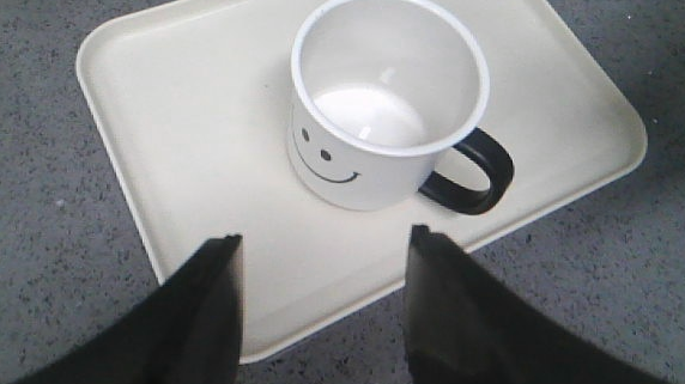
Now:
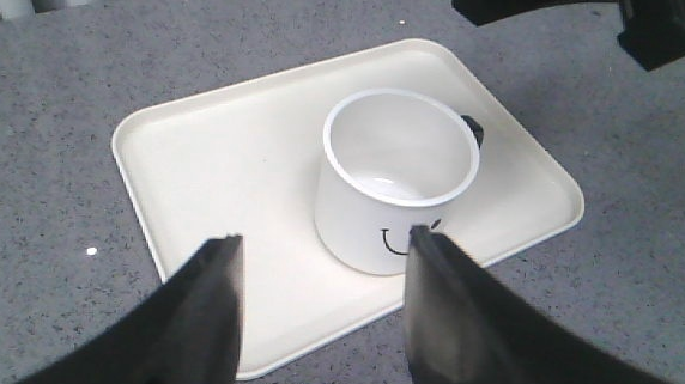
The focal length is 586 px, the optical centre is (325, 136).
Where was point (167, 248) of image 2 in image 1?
[149, 201]
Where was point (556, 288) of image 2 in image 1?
[604, 245]
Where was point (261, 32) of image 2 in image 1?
out of view
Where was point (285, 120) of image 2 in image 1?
[289, 31]
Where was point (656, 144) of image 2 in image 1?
out of view
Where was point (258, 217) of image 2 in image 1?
[257, 159]
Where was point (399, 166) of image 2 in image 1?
[429, 100]
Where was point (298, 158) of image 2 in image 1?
hidden
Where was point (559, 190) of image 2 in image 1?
[616, 122]
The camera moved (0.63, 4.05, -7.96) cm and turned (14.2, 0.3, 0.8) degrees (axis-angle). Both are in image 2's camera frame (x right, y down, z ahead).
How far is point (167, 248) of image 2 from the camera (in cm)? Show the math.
Same point in image 1: (149, 201)
Lens distortion: small
With the camera's turn undone = (149, 201) rotated by (-14.2, -0.3, -0.8) degrees = (137, 358)
Parallax in y = 358 − 248 = 110 px
Pixels from centre = 358 − 136 = 222 px
Depth = (focal length × move down − pixels from centre × move ahead) / parallax = (586 × 4.05 − 222 × (-7.96)) / 110 = (2373.3 − (-1767.12)) / 110 = 4140.42 / 110 = 37.6 cm
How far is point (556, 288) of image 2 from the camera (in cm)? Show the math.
Same point in image 1: (604, 245)
Lens distortion: small
With the camera's turn undone = (604, 245) rotated by (-14.2, -0.3, -0.8) degrees = (625, 401)
Parallax in y = 401 − 288 = 113 px
Pixels from centre = 401 − 136 = 265 px
Depth = (focal length × move down − pixels from centre × move ahead) / parallax = (586 × 4.05 − 265 × (-7.96)) / 113 = (2373.3 − (-2109.4)) / 113 = 4482.7 / 113 = 39.7 cm
